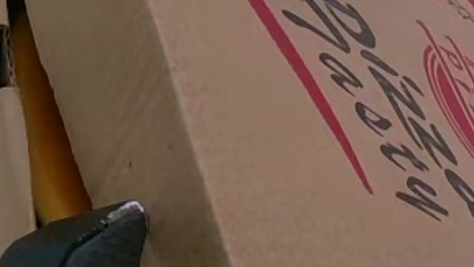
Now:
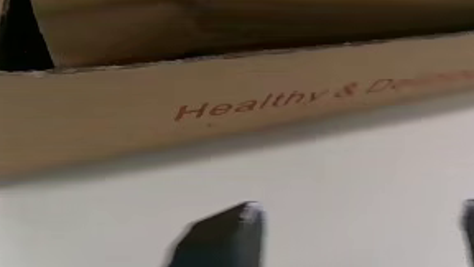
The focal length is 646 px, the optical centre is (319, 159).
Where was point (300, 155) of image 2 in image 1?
out of view
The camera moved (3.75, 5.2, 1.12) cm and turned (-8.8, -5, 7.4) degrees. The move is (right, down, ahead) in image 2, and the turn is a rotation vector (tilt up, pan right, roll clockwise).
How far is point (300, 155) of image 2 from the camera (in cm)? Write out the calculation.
Match in image 1: out of view, so can't triangulate
Depth ~ 16.3 cm
